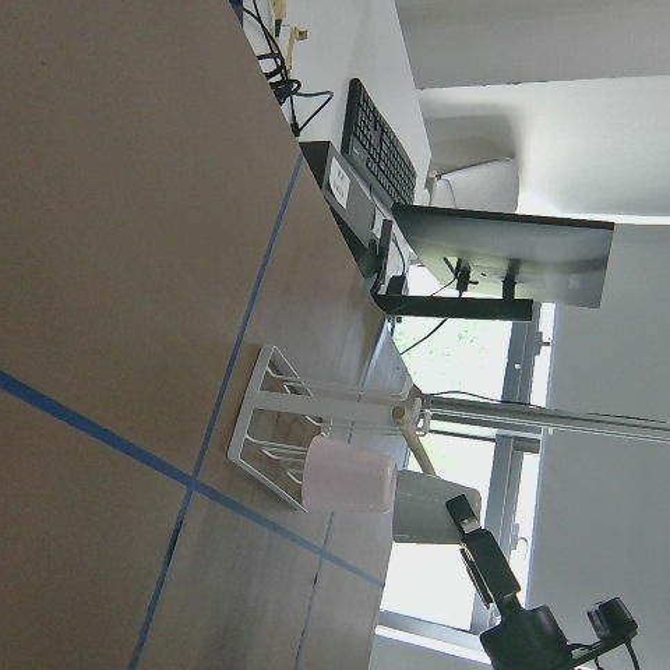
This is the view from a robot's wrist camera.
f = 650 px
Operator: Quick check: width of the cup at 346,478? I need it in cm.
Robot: 6.4 cm
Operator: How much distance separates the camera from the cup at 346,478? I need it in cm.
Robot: 63.5 cm
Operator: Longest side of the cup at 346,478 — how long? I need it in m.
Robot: 0.090 m
